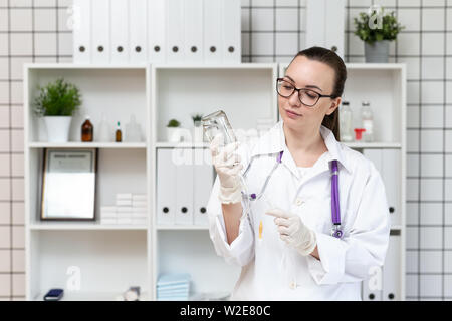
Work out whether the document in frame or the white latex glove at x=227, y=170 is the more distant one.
The document in frame
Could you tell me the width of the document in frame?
Approx. 23 centimetres
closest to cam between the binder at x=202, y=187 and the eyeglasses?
The eyeglasses
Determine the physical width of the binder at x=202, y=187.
Approx. 8 centimetres
